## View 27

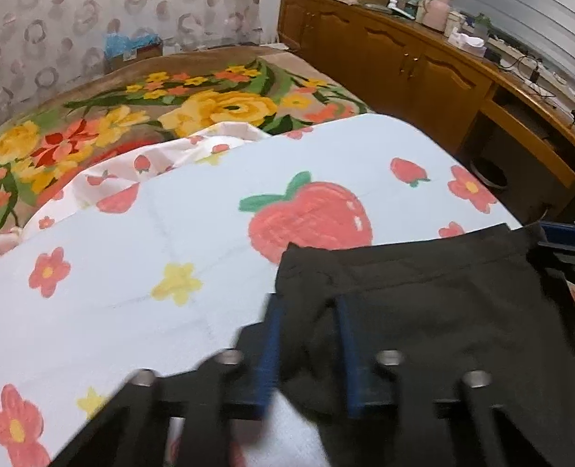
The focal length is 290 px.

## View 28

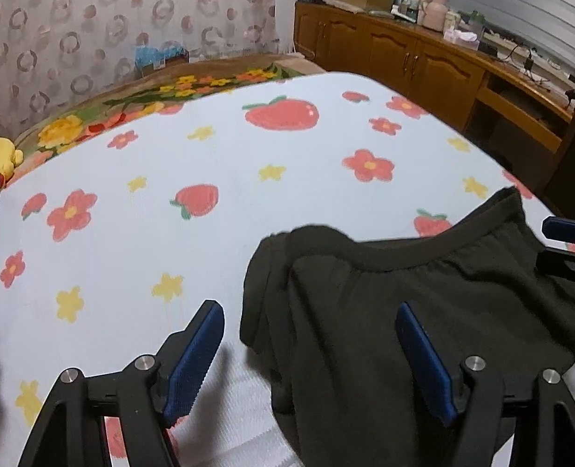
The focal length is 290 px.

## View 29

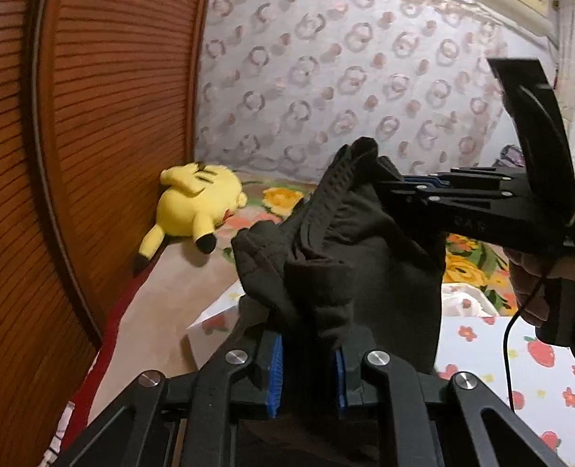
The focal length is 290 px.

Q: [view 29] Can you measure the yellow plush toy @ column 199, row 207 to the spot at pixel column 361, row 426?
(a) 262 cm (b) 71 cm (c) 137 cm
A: b
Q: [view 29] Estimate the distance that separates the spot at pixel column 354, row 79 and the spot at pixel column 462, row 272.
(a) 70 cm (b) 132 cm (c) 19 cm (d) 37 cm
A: b
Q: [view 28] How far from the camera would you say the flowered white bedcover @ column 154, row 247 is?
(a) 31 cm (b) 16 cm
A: b
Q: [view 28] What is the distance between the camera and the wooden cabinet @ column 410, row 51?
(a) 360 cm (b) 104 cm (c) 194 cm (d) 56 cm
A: b
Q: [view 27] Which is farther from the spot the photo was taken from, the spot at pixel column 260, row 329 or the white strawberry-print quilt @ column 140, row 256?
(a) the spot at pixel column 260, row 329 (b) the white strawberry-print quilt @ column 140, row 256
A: b
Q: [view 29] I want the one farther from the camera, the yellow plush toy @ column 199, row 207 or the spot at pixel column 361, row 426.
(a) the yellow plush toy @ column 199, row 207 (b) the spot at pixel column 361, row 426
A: a
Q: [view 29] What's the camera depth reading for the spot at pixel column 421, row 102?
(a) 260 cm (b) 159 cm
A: b
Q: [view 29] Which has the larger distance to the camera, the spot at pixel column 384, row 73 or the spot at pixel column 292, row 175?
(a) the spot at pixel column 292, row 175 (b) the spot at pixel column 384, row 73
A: a
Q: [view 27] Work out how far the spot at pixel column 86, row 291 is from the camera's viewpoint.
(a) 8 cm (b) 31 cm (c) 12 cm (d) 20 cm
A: c
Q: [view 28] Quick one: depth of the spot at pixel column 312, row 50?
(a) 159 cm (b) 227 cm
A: a
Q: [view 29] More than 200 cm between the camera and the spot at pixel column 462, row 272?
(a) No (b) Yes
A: a
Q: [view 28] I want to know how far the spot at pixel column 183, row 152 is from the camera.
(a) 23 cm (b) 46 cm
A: a
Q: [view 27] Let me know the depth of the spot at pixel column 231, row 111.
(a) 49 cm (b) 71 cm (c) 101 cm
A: b
